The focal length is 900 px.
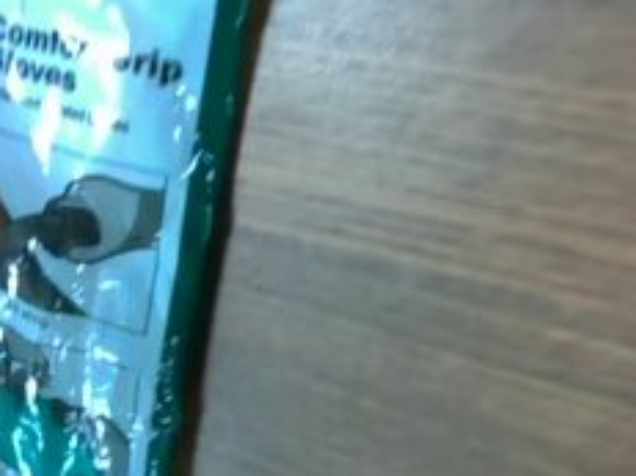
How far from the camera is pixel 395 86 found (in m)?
0.178

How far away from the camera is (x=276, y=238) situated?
19.6cm

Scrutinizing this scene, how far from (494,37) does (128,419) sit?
0.119m

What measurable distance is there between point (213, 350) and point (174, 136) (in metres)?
0.051

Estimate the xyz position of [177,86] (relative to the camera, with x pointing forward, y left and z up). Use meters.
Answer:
(0.189, 0.029, 0.031)

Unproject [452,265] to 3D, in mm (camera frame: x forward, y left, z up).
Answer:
(177, -26, -6)

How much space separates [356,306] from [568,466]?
5.3cm

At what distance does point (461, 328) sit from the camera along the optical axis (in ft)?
0.584

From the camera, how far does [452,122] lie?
174 mm

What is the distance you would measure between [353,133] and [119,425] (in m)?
0.090

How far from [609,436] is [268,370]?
0.076 meters

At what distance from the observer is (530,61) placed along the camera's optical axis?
0.165 m

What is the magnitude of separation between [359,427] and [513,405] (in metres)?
0.035

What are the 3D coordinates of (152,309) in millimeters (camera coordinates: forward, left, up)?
(203, 38, -17)

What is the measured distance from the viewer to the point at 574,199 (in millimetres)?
164

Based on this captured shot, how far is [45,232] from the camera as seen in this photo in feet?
0.676

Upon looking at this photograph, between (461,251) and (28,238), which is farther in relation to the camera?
(28,238)

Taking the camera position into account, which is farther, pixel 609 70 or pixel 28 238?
pixel 28 238

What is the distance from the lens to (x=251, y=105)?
0.195 meters

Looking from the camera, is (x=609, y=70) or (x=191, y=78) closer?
(x=609, y=70)

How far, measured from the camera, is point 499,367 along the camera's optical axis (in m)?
0.175
